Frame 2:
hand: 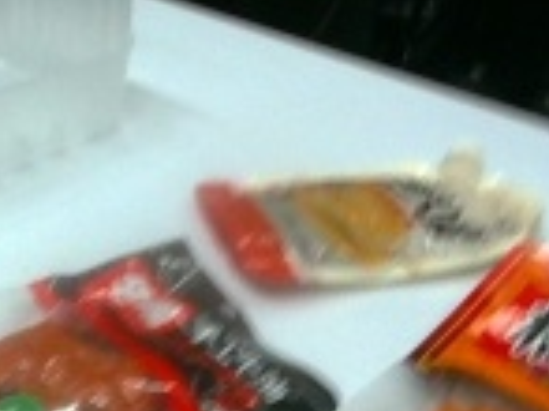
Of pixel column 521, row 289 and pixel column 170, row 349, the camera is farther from pixel column 521, row 289.
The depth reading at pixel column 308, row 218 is 37.2 centimetres.
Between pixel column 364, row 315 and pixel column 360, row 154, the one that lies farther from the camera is pixel column 360, row 154.
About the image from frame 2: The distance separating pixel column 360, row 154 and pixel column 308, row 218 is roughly 11.8 centimetres.
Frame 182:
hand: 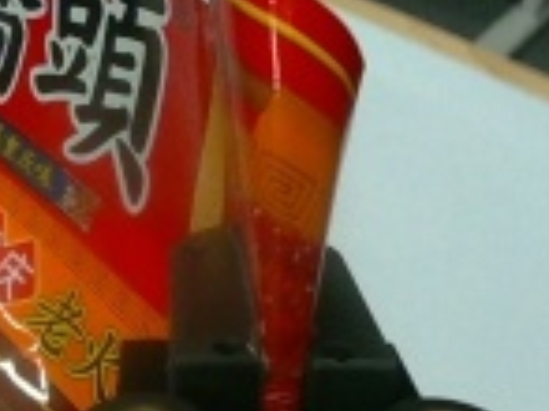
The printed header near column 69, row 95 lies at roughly 12.4 centimetres from the camera.
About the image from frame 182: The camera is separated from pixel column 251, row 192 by 10.1 centimetres.
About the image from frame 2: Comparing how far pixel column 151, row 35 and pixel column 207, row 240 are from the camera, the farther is pixel column 151, row 35.
